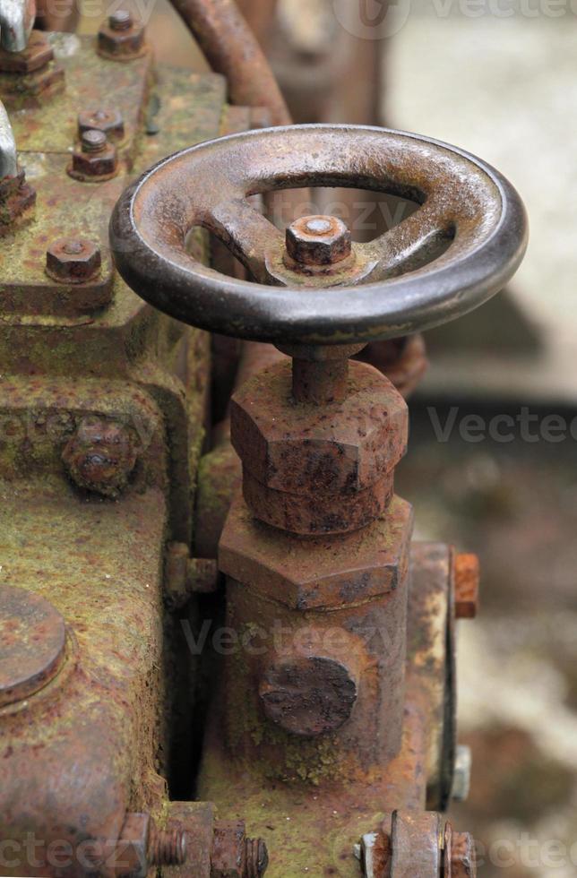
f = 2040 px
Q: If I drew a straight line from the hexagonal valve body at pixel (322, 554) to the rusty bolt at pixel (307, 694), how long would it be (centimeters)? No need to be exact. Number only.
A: 4
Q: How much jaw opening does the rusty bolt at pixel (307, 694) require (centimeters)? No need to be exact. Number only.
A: 3
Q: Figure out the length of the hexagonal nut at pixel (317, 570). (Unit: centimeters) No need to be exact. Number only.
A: 5
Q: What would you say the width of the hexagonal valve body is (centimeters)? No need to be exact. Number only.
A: 5
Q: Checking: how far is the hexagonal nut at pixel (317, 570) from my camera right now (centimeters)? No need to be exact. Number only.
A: 59
